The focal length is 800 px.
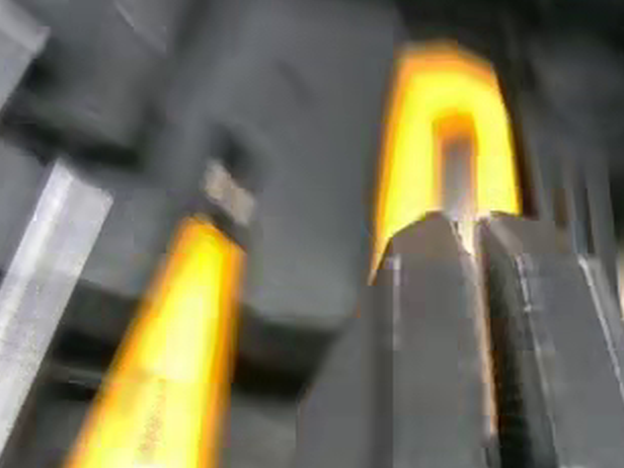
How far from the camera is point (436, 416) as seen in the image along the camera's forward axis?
5.9 centimetres

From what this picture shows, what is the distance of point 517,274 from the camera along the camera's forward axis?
7.0cm

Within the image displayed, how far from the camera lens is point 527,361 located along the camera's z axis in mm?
62

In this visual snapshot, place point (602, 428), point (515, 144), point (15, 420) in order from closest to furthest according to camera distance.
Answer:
point (602, 428) → point (15, 420) → point (515, 144)

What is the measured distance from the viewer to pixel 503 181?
0.152 meters

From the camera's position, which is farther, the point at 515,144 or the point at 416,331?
the point at 515,144

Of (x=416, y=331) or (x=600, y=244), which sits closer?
(x=416, y=331)

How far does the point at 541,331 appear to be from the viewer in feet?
0.210

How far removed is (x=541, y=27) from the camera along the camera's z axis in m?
0.212

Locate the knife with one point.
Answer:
[442,148]

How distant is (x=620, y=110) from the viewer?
0.197m

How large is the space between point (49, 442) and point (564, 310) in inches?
3.53

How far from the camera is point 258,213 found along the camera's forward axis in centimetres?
15.9

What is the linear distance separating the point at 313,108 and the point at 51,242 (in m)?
0.066

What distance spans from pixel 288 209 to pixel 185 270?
29 millimetres

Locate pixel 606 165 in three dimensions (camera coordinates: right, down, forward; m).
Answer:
(0.069, -0.016, 0.178)

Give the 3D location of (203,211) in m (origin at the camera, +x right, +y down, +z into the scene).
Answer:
(-0.020, -0.004, 0.158)

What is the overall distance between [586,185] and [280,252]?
2.82 inches
